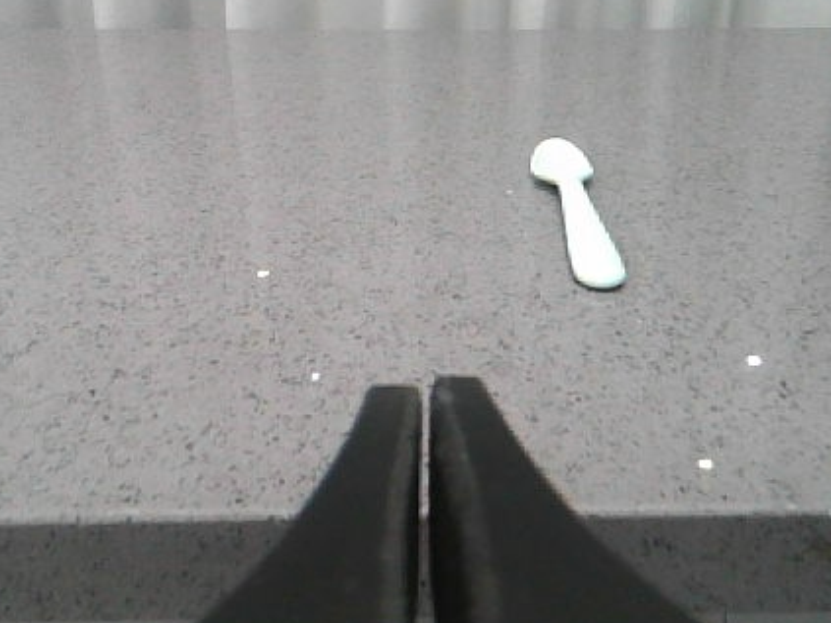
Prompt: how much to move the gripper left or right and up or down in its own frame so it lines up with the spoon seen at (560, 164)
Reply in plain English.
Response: To center the spoon seen at (560, 164) on the tool axis, the gripper moves 8.4 centimeters right and 10.1 centimeters down.

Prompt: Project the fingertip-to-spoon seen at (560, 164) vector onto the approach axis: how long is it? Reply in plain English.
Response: In the gripper's forward direction, the gap from the tips to the spoon seen at (560, 164) measures 39.0 centimeters.

